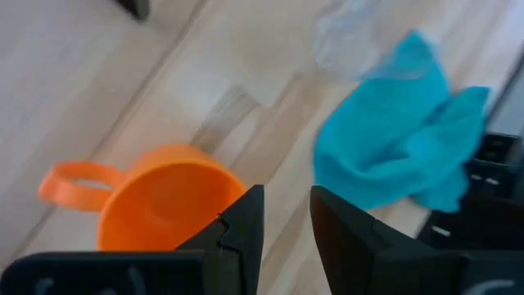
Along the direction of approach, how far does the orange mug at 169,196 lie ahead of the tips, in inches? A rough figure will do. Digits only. 4
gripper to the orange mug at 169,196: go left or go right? left
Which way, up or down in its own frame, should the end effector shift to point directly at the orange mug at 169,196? down
